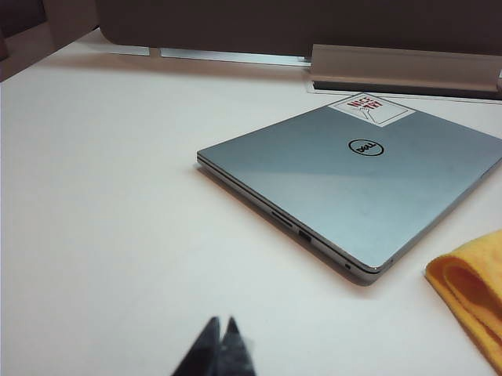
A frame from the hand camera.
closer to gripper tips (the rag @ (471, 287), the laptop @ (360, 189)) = The rag.
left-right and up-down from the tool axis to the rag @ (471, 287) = 16.4 cm right and 11.0 cm down.
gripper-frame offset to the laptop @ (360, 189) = 10.6 cm right, 8.7 cm down and 23.6 cm forward.
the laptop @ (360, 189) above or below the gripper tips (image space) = Above.
